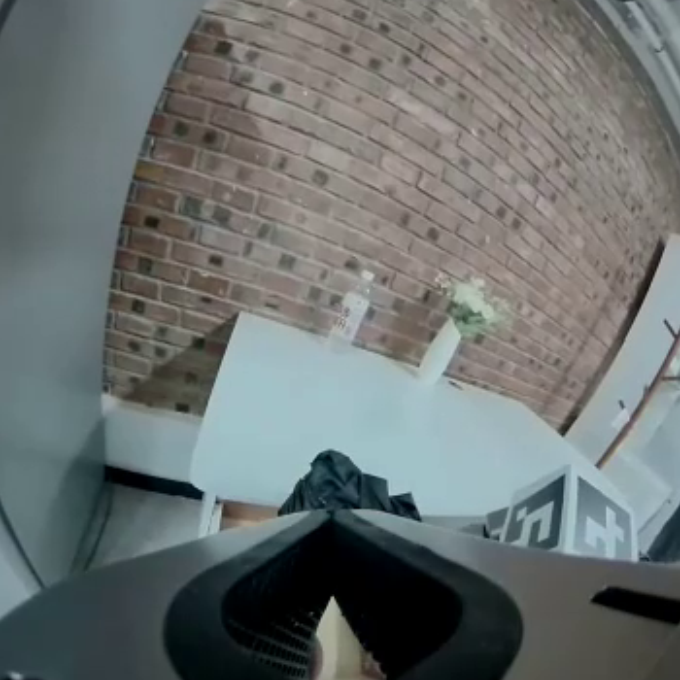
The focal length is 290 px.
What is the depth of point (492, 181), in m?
0.74
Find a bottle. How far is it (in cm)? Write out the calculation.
Position in the image: (354, 304)
Edges: (337, 343), (369, 272)
Size in the image = sqrt((369 - 337)**2 + (343 - 272)**2) = 78 px
Real size ~ 19.3 cm
Distance from the camera = focal length * real size / size in the image = 290 * 19.3 / 78 = 71.8 cm
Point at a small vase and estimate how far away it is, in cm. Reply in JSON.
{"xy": [442, 352], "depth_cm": 78.8}
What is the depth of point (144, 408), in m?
0.84
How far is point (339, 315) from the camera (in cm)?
72.7
